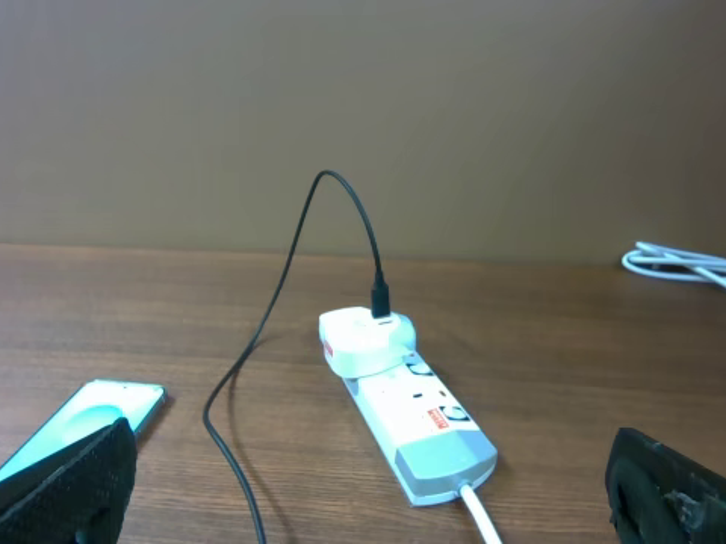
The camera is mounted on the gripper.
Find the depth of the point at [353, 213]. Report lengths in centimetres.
63.1
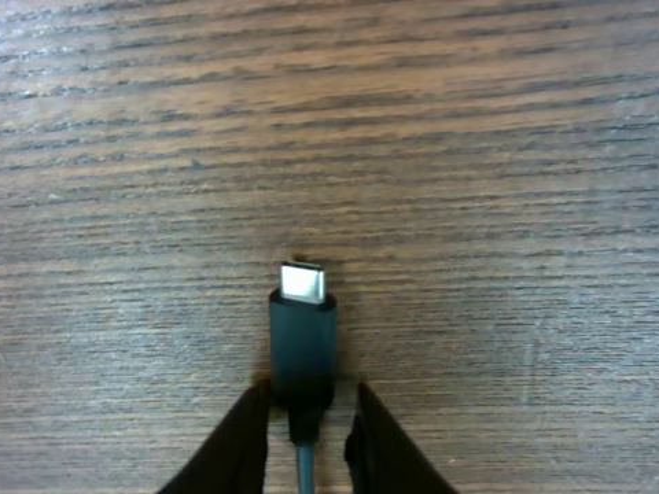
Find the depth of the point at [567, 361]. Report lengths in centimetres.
9.1
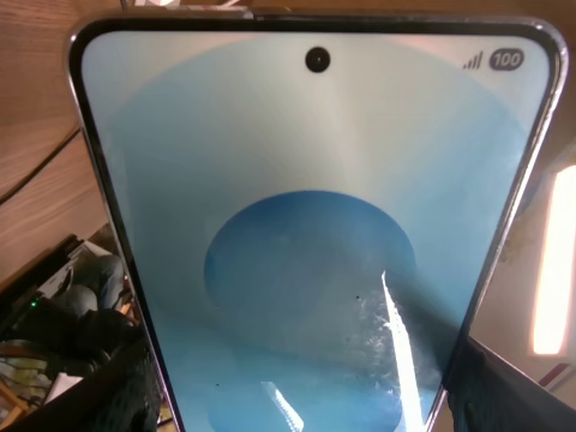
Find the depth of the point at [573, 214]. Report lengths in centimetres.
229.0
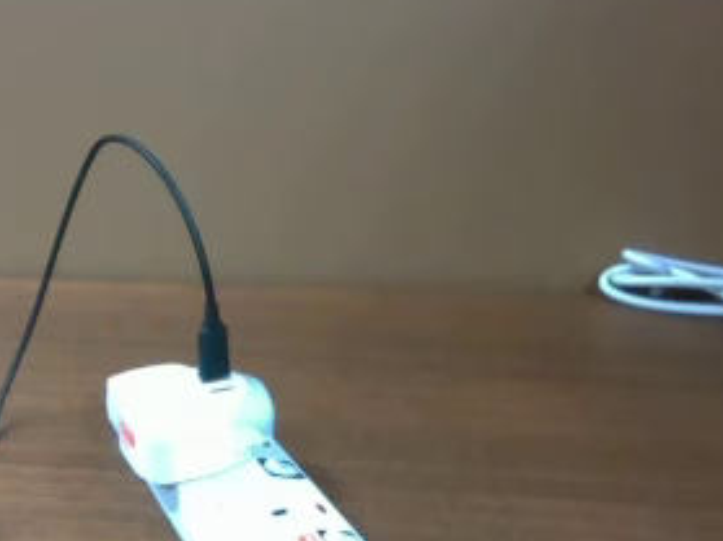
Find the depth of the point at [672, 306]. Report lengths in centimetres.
68.8
